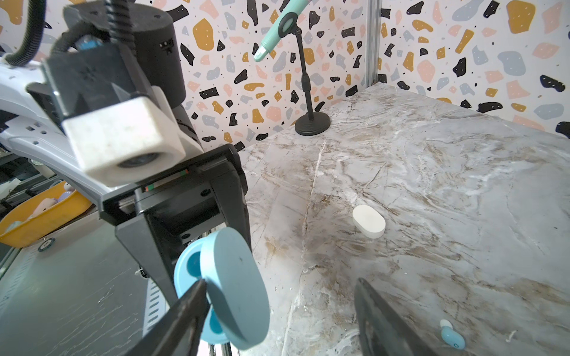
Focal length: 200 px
Input: What distance separates the surface at <289, 26> from the camera? No need to be exact. Tell me briefly.
Output: It's 0.47 metres away.
Input: Range to the surface at <277, 188>? No need to be exact. Tell me briefly.
Output: It's 0.49 metres away.
Input: Between the surface at <281, 110> and the surface at <226, 45>, which is further from where the shot was taken? Tell me briefly.
Output: It would be the surface at <281, 110>.
Input: Checking: how far is the surface at <213, 285> from my camera right now? No need to be exact. Tell me briefly.
Output: 0.09 metres, roughly.
